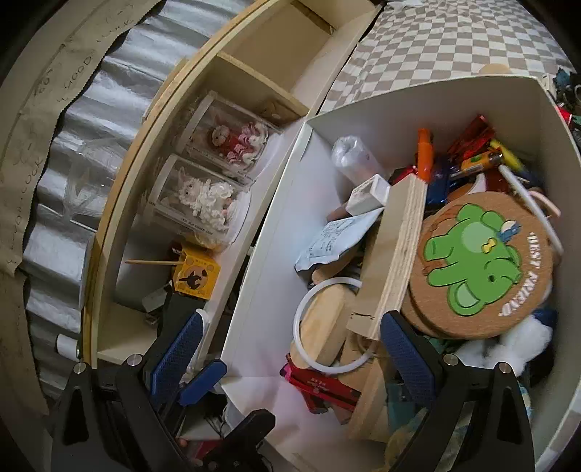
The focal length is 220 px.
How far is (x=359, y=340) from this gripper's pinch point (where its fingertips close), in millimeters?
73

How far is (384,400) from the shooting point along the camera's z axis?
0.402ft

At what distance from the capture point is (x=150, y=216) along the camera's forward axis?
0.397m

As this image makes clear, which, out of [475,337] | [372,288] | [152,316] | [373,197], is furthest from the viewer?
[152,316]

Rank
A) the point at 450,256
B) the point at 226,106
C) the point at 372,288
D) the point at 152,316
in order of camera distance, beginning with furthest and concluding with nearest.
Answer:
1. the point at 152,316
2. the point at 226,106
3. the point at 372,288
4. the point at 450,256

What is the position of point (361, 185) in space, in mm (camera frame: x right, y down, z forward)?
(69, -65, 212)

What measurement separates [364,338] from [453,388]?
0.113 meters

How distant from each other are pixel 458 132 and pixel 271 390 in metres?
0.321

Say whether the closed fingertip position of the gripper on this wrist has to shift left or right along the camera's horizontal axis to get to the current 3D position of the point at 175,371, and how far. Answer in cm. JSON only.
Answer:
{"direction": "left", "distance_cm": 5.0}

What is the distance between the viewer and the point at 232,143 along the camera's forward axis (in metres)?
0.496

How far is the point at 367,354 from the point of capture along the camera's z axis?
0.145 meters

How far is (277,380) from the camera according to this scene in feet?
0.751

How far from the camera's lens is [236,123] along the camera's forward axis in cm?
46.8

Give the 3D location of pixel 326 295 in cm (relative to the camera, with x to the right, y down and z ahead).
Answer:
(3.0, 3.9, 19.5)

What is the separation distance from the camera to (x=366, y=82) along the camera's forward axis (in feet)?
1.184

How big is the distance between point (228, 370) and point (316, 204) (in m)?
0.207

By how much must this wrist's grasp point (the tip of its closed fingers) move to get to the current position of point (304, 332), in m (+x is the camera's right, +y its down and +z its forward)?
(0.009, 0.038, 0.065)

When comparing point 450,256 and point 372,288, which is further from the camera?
point 372,288

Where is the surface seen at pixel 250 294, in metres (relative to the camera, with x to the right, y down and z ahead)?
(-0.041, 0.043, 0.211)

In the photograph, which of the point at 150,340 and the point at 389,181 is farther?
the point at 150,340

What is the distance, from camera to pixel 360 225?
0.177m

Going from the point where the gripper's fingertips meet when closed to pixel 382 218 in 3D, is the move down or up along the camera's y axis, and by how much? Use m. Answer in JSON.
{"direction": "up", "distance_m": 0.062}

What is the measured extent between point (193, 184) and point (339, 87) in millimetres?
408

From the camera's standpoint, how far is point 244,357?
0.211m

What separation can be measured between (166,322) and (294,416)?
0.423 meters

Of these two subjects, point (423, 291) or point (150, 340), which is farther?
point (150, 340)

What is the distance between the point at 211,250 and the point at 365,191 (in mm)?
452
